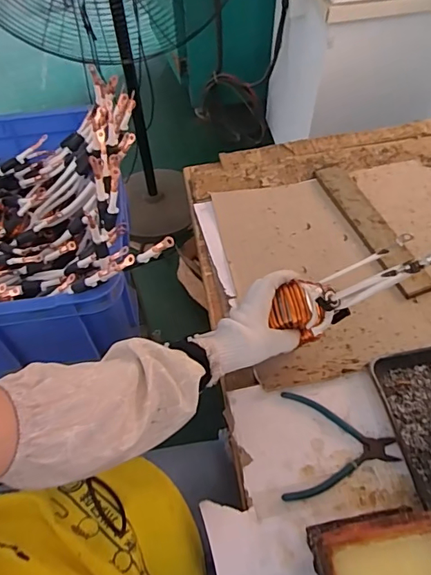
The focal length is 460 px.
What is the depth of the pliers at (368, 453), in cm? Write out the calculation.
Edge pixels: (281, 393), (400, 461)
Physical size parallel to the image plane ≈ 16.5 cm
Apparent size = sqrt((400 - 281)^2 + (461 - 393)^2) = 137 px
Depth = focal length * physical size / apparent size = 460 * 16.5 / 137 = 55.4 cm
